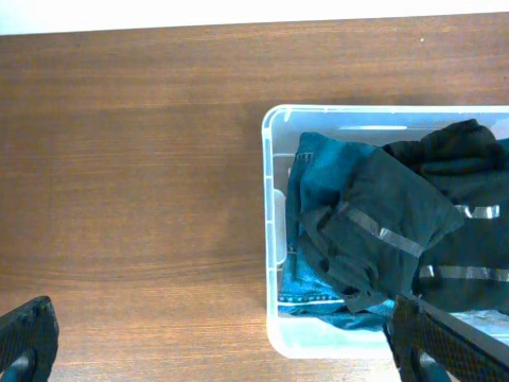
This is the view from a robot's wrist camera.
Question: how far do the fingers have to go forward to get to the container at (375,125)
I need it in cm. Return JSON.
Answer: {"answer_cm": 36.0}

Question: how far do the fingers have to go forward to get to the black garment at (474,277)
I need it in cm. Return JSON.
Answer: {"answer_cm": 22.8}

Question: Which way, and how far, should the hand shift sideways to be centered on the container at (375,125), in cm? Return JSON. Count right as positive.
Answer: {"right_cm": 18.8}

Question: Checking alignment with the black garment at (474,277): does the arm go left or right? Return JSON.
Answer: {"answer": "right"}

